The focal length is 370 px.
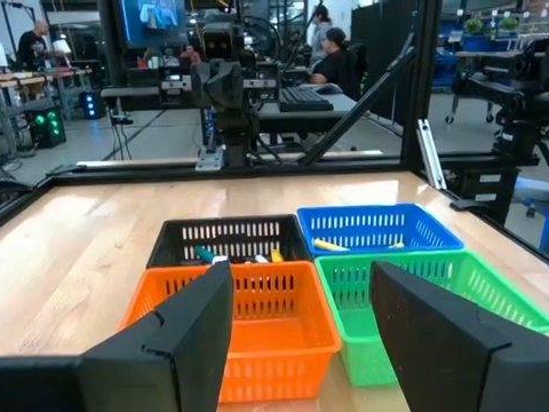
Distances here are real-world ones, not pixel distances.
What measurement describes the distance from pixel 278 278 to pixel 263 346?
0.060 m

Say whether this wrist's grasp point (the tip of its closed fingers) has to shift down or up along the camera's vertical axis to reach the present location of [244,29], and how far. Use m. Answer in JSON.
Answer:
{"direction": "up", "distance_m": 0.315}

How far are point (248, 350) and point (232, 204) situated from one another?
0.337 metres

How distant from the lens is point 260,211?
1.960 ft

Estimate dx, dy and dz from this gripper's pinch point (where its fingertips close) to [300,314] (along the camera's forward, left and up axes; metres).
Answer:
(0.234, -0.017, -0.080)

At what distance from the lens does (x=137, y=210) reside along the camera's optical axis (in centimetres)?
60.3

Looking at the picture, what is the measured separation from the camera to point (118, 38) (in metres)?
1.016

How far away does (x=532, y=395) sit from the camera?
0.165 feet

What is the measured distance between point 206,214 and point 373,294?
498 mm

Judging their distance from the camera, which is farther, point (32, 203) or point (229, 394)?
point (32, 203)

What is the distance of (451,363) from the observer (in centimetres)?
6.8

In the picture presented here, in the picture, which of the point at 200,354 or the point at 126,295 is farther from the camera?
the point at 126,295

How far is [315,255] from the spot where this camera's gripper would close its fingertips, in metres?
0.249

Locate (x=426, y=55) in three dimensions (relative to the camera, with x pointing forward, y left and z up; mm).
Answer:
(698, -282, 281)

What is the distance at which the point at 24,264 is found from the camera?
1.458 ft

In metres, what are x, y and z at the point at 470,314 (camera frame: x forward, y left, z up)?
(0.072, -0.038, -0.021)

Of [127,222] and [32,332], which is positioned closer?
[32,332]

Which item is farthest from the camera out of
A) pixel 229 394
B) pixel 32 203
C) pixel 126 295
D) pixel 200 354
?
pixel 32 203

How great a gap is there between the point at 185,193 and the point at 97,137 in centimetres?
383.3

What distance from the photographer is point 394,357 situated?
91 millimetres

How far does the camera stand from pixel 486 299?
32.7 centimetres

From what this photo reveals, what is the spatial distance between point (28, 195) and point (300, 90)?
949 millimetres

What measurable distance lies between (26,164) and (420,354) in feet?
12.394

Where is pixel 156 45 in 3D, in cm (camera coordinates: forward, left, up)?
(109.3, 35.3, 47.9)

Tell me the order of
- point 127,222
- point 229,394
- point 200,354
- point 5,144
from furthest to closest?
point 5,144 → point 127,222 → point 229,394 → point 200,354

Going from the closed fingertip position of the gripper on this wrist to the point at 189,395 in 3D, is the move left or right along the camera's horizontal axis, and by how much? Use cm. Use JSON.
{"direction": "left", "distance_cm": 2.2}

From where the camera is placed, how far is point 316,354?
0.247 metres
